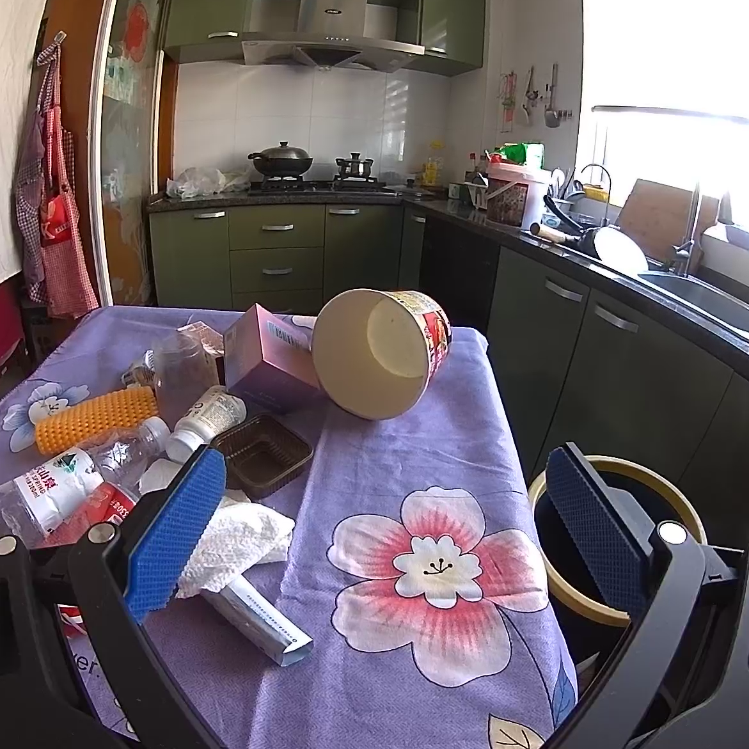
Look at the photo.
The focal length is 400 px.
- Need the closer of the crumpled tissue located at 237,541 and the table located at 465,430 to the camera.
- the crumpled tissue
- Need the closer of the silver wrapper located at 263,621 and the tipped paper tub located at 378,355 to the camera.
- the silver wrapper
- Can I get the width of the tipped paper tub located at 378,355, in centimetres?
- approx. 11.8 cm
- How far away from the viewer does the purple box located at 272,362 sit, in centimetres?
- approx. 34.2 cm
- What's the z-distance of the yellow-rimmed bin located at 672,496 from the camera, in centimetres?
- approx. 35.1 cm
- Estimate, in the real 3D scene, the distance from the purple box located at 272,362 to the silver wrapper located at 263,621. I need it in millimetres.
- approx. 220 mm
